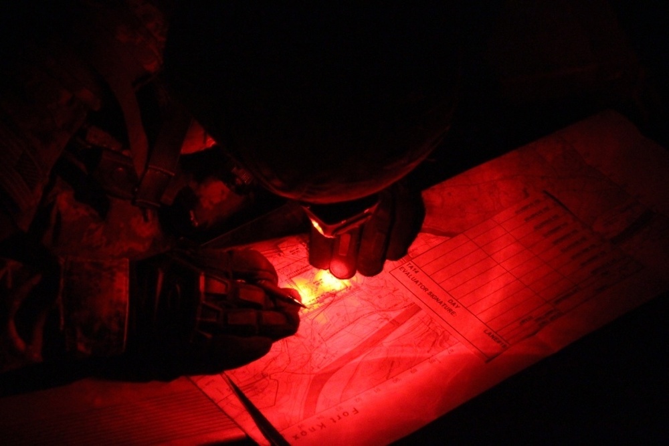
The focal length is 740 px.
**What's the distance to the tactical gear strap at column 164, row 160 from the camera position (inches)?**
That's 25.3 inches.

**What's the distance to the pen at column 278, row 292 from the camera position (inches)?**
That's 24.3 inches.

**What's the distance to the glove at column 207, row 311 from the camera position (inches)?**
That's 22.2 inches.

**Tell me if the glove at column 207, row 311 would slide into a 2 inches opening without touching the sides.**
no

**How wide is the tactical gear strap at column 164, row 160 where the fingers would close on it (inches)?**
That'd be about 0.9 inches.

